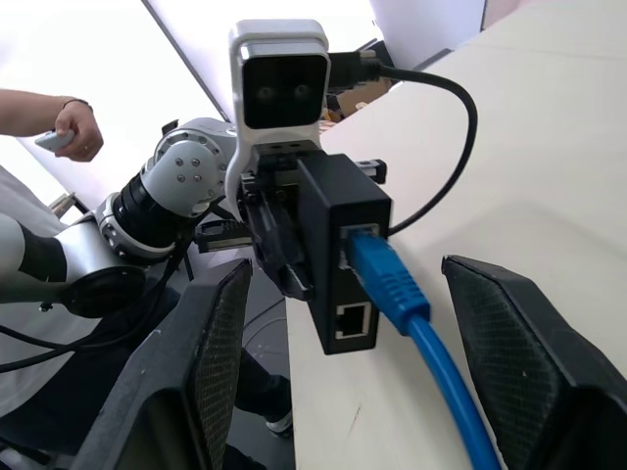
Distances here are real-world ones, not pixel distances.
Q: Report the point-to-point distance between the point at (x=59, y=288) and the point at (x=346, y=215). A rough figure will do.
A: 0.26 m
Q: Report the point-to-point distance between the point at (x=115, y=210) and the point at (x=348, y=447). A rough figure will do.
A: 0.23 m
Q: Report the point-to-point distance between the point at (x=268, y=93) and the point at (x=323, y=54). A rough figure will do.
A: 0.03 m
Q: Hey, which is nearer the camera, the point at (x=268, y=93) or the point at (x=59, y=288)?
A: the point at (x=268, y=93)
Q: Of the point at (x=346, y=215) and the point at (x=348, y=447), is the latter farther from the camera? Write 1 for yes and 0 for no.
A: 1
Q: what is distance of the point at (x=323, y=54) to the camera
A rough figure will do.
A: 0.16 m
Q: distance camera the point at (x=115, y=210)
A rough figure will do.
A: 0.29 m
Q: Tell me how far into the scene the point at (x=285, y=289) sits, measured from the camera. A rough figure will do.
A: 0.15 m
